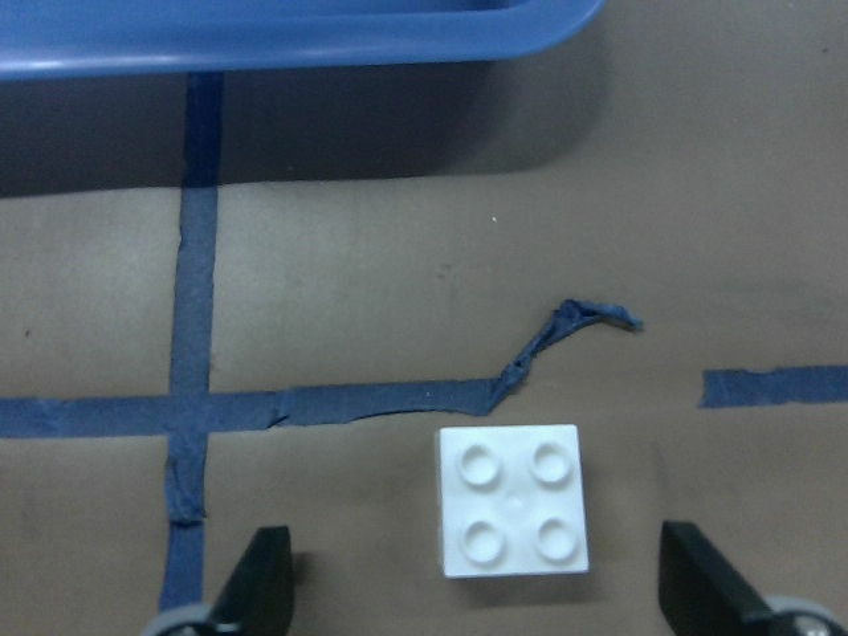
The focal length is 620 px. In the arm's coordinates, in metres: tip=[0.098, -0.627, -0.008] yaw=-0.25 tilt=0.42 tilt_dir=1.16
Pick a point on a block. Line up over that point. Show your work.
Block: pixel (510, 482)
Where the gripper would land: (472, 539)
Offset right in the image ≈ 0.006 m
Offset up in the image ≈ 0.013 m
Image right, in the arm's axes = (cos(yaw), sin(yaw)) = (cos(-0.25), sin(-0.25)) = (0.969, -0.247)
Image up, in the arm's axes = (-sin(yaw), cos(yaw)) = (0.247, 0.969)
Move = offset right × image right + offset up × image up = 0.006 × (0.969, -0.247) + 0.013 × (0.247, 0.969) = (0.009, 0.011) m
Target = tip + move = (0.098, -0.627) + (0.009, 0.011) = (0.107, -0.616) m
Length of the move = √(0.009² + 0.011²) = 0.014 m
Already lined up (within 0.02 m)? 0.014 < 0.02, so yes
